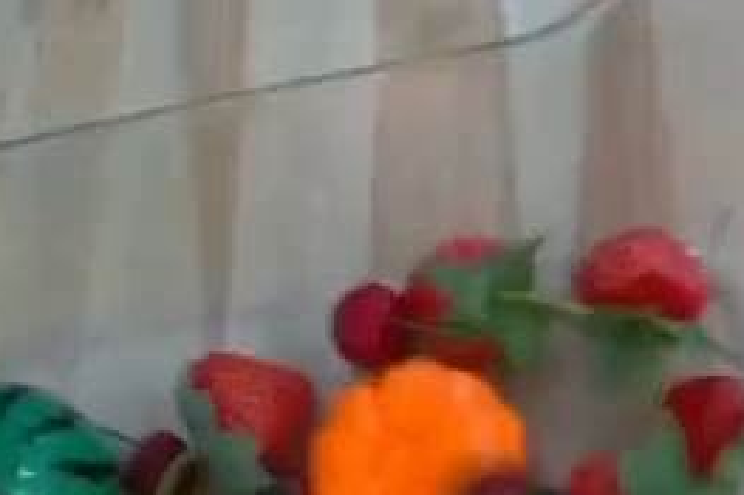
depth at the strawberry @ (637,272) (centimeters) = 22.0
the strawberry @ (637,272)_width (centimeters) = 3.0
